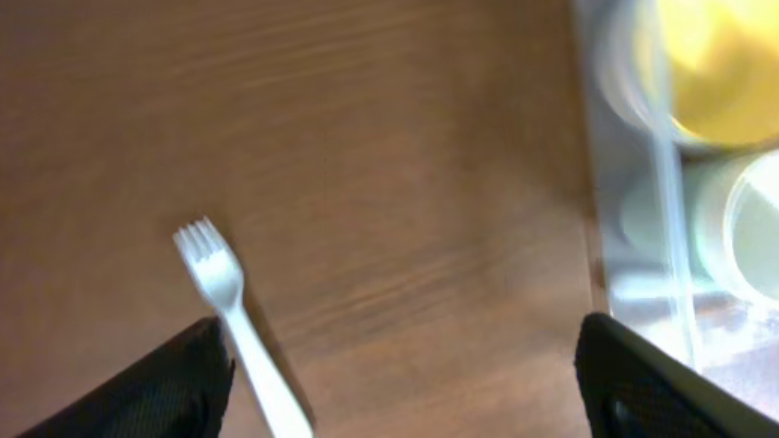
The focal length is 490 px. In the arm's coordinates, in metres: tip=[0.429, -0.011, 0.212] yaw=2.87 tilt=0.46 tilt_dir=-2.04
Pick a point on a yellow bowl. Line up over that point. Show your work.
Yellow bowl: at (746, 8)
Spot straight below the gripper: (373, 218)
Error right in the image ≈ 0.231 m
Error up in the image ≈ 0.136 m
Image right, in the arm's axes = (cos(yaw), sin(yaw)) = (cos(2.87), sin(2.87)) = (-0.963, 0.268)
Image up, in the arm's axes = (-sin(yaw), cos(yaw)) = (-0.268, -0.963)
Move = error right × image right + error up × image up = 0.231 × (-0.963, 0.268) + 0.136 × (-0.268, -0.963) = (-0.259, -0.069) m
Target = tip + move = (0.429, -0.011) + (-0.259, -0.069) = (0.170, -0.080) m
Length of the move = √((-0.259)² + (-0.069)²) = 0.268 m
Lined up before moving (within 0.02 m)? 0.268 ≥ 0.02, so no
